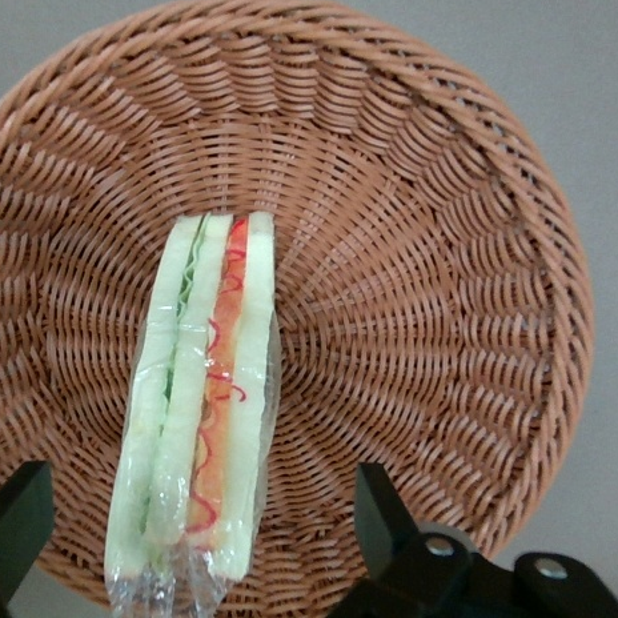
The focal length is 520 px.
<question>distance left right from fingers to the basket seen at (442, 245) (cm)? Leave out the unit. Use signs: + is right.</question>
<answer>10.8</answer>
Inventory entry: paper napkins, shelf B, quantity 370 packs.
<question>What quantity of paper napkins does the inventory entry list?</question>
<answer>The entry lists 370 packs of paper napkins.</answer>
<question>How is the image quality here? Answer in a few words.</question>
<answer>Fairly clear, slightly soft</answer>
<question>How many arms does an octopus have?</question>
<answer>Eight arms</answer>
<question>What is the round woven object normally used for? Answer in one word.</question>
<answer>Storage</answer>
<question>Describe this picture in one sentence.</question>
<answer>A plastic-wrapped sandwich lies in a round brown wicker basket on a grey surface, with black gripper parts at the lower edges.</answer>
